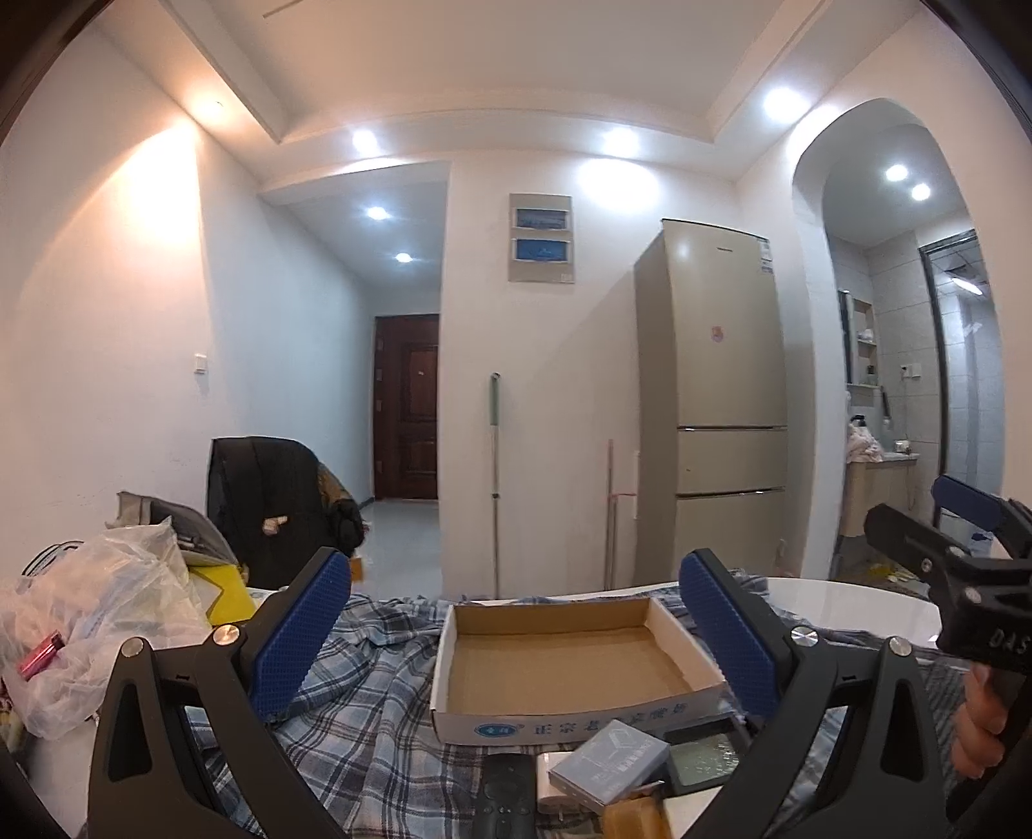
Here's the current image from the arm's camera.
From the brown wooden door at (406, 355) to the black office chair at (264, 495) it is 335.6 cm.
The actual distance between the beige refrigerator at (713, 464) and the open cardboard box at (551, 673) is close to 122.7 cm.
